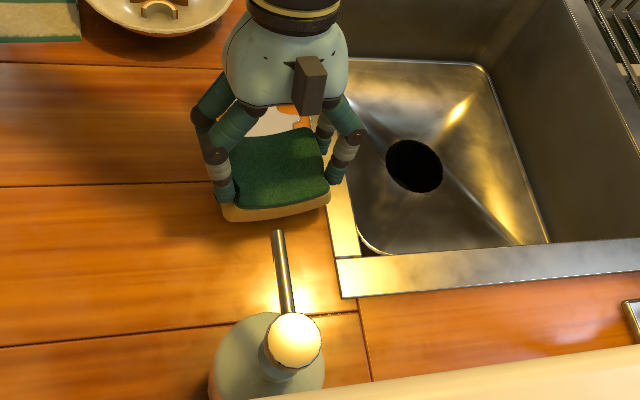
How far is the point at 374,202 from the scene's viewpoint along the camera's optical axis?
0.715 meters

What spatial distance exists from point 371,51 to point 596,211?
1.323 ft

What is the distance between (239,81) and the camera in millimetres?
331

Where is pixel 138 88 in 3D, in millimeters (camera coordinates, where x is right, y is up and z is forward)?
(-172, 106, 491)

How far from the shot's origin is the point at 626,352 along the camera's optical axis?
0.236 m

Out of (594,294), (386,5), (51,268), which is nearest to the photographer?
(51,268)

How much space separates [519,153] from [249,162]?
53.9cm

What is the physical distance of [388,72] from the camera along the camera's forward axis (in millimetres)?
833

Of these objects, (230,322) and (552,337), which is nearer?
(230,322)

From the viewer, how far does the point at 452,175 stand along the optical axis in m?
0.768

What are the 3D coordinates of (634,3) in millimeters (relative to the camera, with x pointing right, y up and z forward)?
(483, 302, 794)

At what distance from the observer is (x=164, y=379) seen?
1.252 feet

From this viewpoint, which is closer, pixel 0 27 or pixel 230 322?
pixel 230 322

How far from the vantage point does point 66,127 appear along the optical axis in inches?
17.92

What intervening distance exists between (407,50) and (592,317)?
0.505 m

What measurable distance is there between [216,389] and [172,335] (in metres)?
0.105

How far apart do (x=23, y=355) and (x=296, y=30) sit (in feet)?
0.968

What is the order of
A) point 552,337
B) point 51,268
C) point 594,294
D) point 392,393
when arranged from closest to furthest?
point 392,393, point 51,268, point 552,337, point 594,294

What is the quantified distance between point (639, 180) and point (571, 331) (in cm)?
23.8

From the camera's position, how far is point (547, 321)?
1.569 ft

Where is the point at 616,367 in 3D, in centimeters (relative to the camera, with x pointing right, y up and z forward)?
(13.1, -7.4, 22.8)

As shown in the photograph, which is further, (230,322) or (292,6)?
(230,322)

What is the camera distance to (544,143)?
0.757 meters
